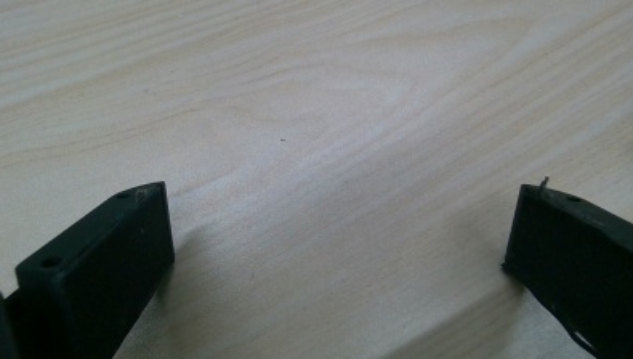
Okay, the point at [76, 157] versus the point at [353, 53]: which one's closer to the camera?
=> The point at [76, 157].
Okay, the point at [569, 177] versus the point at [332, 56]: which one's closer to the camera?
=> The point at [569, 177].
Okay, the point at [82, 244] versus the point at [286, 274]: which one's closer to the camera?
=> The point at [82, 244].
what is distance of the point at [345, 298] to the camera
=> 3.7 inches.
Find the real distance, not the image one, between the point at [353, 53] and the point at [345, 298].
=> 3.5 inches.
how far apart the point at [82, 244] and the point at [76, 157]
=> 2.6 inches.
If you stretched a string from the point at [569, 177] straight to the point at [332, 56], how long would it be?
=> 3.5 inches.
